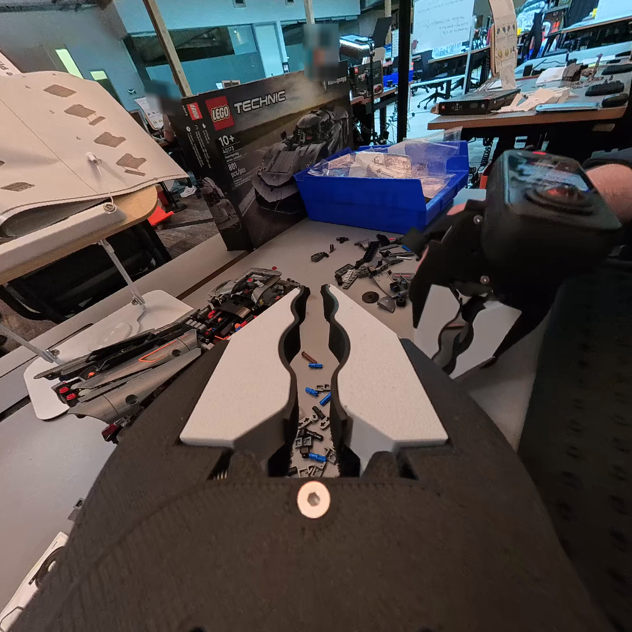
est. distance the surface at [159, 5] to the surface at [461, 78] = 5614mm.
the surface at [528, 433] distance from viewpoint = 210mm.
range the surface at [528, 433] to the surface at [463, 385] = 61mm.
